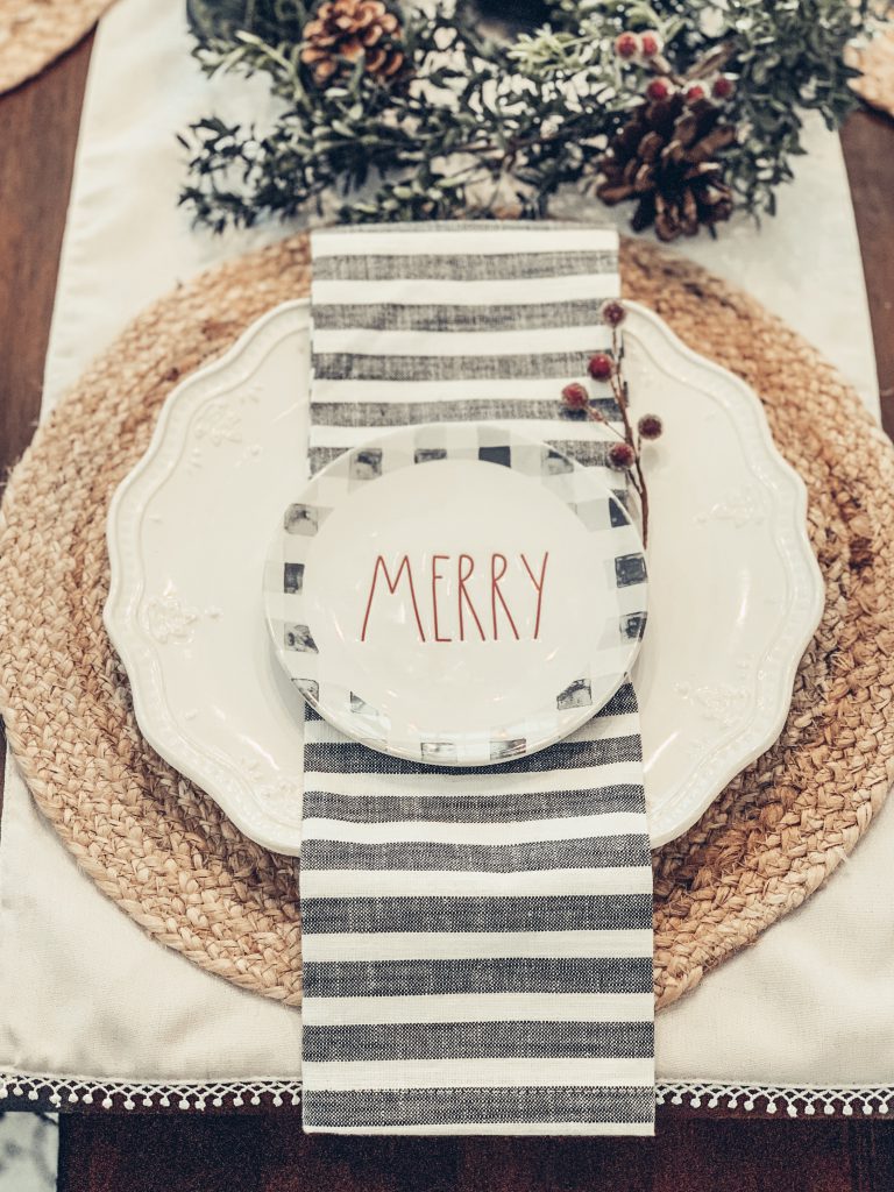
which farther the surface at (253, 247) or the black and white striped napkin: the surface at (253, 247)
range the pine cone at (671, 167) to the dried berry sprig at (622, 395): 11.8 centimetres
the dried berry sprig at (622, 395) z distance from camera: 73.7 centimetres
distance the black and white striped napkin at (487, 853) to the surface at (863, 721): 16.8 centimetres
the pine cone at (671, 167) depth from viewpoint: 77.8 centimetres
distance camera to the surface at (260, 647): 70.5 centimetres
